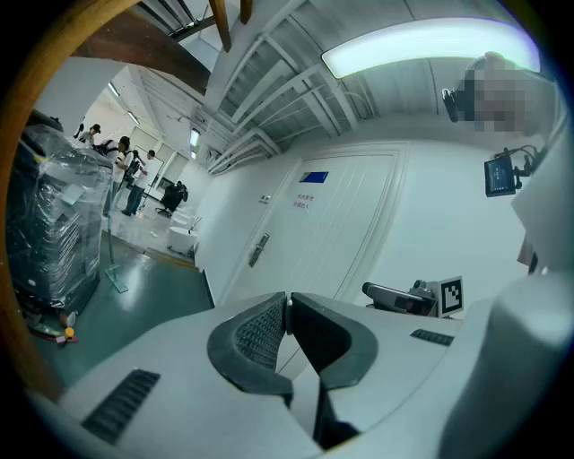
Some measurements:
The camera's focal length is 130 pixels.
Prompt: How far is the point at [407, 244] from the point at [259, 250] in millimeters? Roughly is fine. Leave out the unit.
Response: 1090

Prompt: Which one is more distant from the lens: the point at [378, 248] or the point at [169, 307]?
Response: point at [169, 307]

Prompt: Depth estimate for the point at [407, 244], please. In millimeters, please. Roughly is fine. Leave out the unit.
Response: 508

Prompt: What is the direct line distance between the point at [215, 119] and the point at [295, 352] in millimeters? Roughly is fine. Leave out the unit.
Response: 2857

Prompt: The point at [215, 119] and the point at [334, 117]: which is further from the camera?
Response: point at [215, 119]

